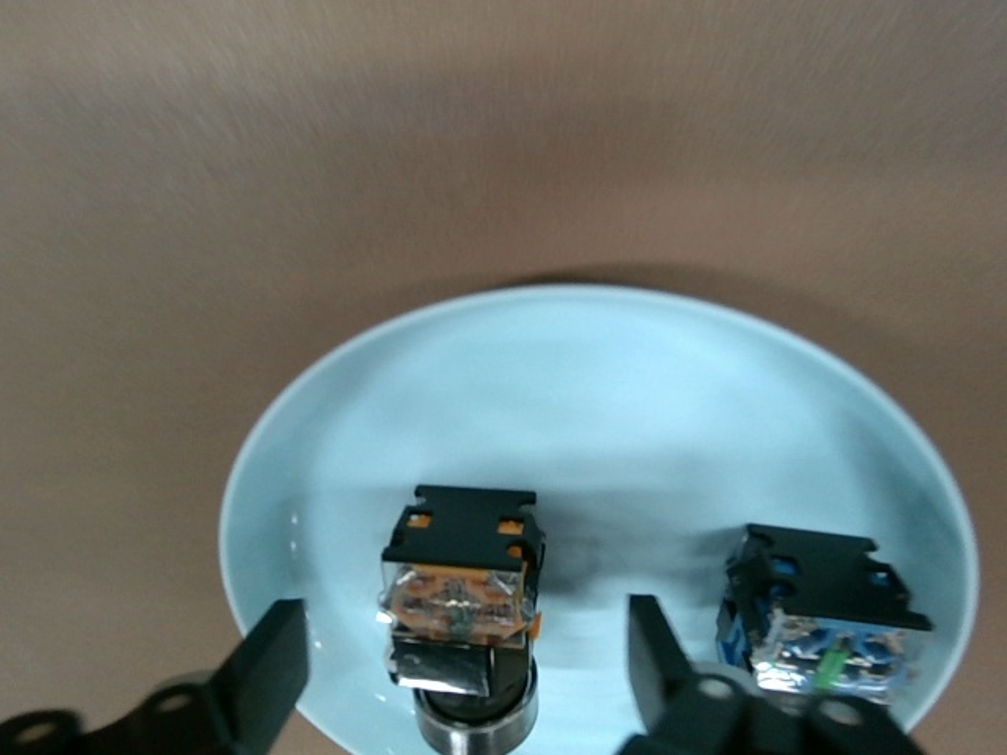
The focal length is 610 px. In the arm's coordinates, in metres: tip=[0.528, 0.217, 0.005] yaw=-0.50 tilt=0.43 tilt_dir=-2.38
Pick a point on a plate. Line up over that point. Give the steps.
Plate: at (666, 420)
Going straight down, the gripper lands at: (470, 614)
Error right in the picture: about 0.048 m
Error up in the picture: about 0.057 m
Picture right, in the arm's axes = (cos(yaw), sin(yaw)) = (cos(-0.50), sin(-0.50)) = (0.878, -0.479)
Picture up, in the arm's axes = (-sin(yaw), cos(yaw)) = (0.479, 0.878)
Move = error right * picture right + error up * picture up = 0.048 * (0.878, -0.479) + 0.057 * (0.479, 0.878) = (0.069, 0.027) m
Goal = tip + move = (0.528, 0.217) + (0.069, 0.027) = (0.597, 0.244) m
Distance to move = sqrt(0.069^2 + 0.027^2) = 0.074 m
Lined up to begin with (within 0.02 m)? 0.074 >= 0.02, so no
